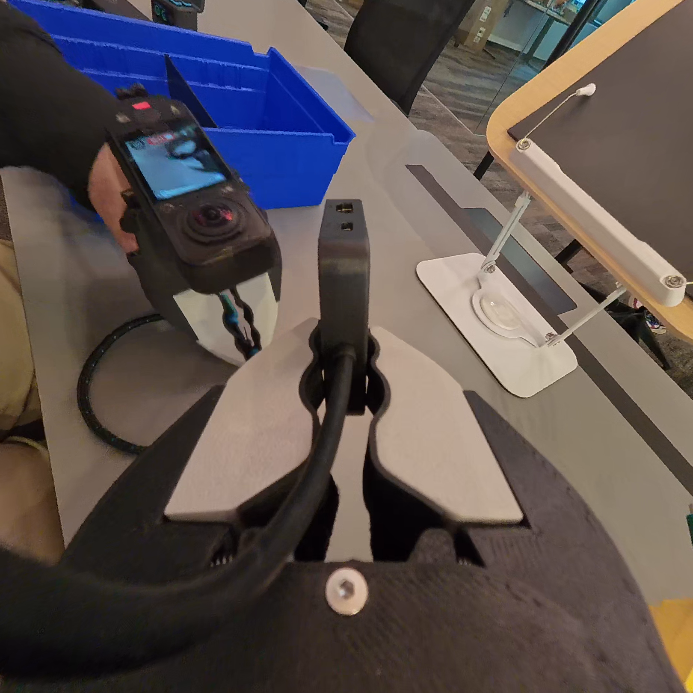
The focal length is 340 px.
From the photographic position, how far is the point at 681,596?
32.3cm

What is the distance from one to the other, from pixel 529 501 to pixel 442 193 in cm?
67.6

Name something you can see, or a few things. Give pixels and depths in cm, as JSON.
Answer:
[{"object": "blue divided bin", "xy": [282, 152], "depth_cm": 37.6}, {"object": "yellow box", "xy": [686, 650], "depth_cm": 19.6}, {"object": "tilted black board", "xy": [655, 157], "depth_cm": 32.2}, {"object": "black switch", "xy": [343, 264], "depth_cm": 8.9}]

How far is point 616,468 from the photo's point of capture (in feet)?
1.285

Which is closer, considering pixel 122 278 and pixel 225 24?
pixel 122 278

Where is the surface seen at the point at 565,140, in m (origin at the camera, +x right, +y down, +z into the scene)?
(0.223, -0.209, 0.355)

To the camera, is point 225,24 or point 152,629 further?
point 225,24

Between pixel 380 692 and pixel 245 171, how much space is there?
0.421 metres

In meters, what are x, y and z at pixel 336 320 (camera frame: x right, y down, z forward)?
(-0.003, -0.007, 0.098)

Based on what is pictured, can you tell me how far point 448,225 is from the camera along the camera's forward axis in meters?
0.585

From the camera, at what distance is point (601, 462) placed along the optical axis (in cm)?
38.9

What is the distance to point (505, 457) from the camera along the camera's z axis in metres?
0.074

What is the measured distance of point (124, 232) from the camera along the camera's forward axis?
20.9cm

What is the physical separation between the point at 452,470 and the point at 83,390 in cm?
27.4

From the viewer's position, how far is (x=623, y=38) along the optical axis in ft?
1.191

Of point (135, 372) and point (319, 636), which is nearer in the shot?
point (319, 636)

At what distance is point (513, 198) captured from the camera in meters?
2.597

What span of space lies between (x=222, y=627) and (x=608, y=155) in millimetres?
454
